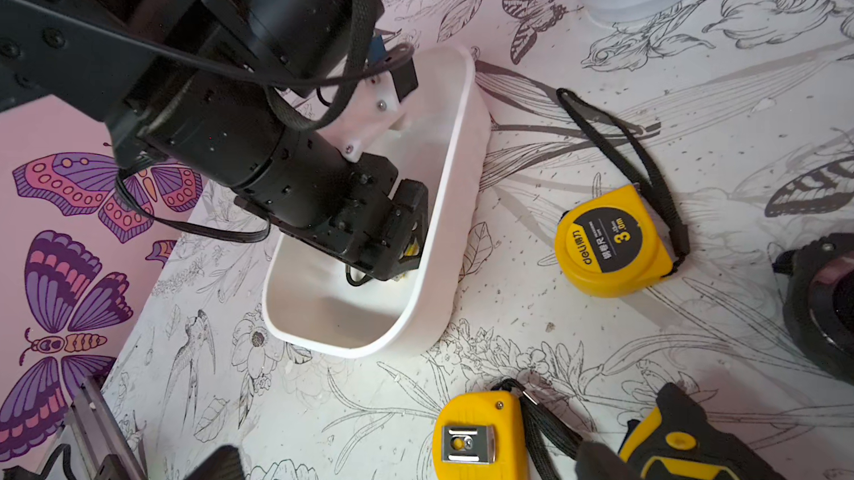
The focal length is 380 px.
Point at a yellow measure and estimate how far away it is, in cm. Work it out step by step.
Position in the image: (610, 249)
Edge pixels: (586, 203), (631, 292)
Span in the image = √((631 − 586)² + (292 − 203)²) = 100 px
True span ≈ 5.5 cm
Depth = focal length × true span / span in the image = 380 × 5.5 / 100 = 20.9 cm
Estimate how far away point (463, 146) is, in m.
0.272
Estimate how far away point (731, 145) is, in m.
0.228
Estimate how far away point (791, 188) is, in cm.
20.3
